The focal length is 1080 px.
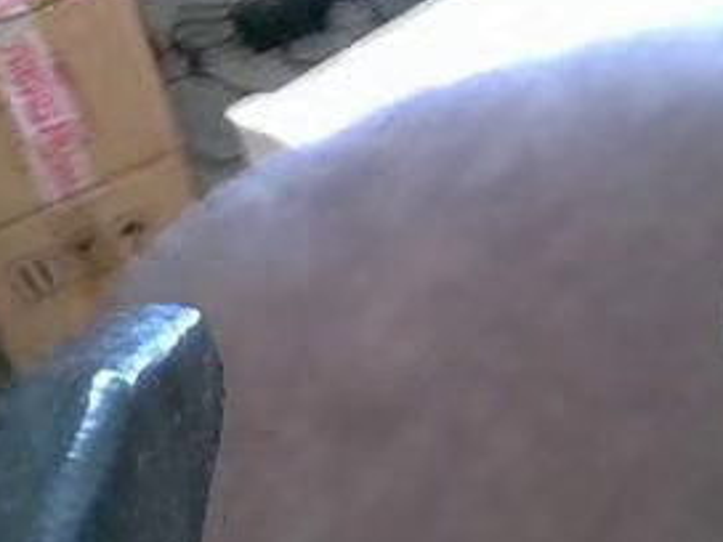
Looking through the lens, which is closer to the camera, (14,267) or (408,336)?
(408,336)

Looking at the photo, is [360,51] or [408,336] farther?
[360,51]

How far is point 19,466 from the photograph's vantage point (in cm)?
6.6

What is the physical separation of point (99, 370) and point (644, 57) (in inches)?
15.16

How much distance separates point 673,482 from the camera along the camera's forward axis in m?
0.315

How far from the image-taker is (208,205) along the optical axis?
0.416m

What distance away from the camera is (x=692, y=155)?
0.372 metres

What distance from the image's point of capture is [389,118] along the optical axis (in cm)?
42.8

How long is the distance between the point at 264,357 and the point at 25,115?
2.327 ft

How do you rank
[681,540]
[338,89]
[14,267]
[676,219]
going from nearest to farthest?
[681,540]
[676,219]
[338,89]
[14,267]

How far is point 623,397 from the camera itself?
0.323m

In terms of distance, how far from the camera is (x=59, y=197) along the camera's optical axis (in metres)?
1.026

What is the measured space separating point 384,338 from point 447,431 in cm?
3.7

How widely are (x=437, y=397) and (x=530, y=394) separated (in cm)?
2.8

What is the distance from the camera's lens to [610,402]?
32.2 centimetres

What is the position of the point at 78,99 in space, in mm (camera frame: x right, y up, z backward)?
(-255, 152, -993)

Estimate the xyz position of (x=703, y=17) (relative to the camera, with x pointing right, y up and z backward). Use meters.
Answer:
(0.142, 0.104, -0.450)

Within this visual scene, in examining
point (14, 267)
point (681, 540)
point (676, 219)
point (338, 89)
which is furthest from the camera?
point (14, 267)

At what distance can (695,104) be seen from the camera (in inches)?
15.43

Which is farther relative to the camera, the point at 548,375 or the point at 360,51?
the point at 360,51

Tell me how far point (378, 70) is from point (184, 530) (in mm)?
843

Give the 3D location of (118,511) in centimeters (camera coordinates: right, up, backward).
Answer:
(-1.5, -1.5, -6.6)

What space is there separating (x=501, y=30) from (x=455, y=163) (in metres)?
0.568
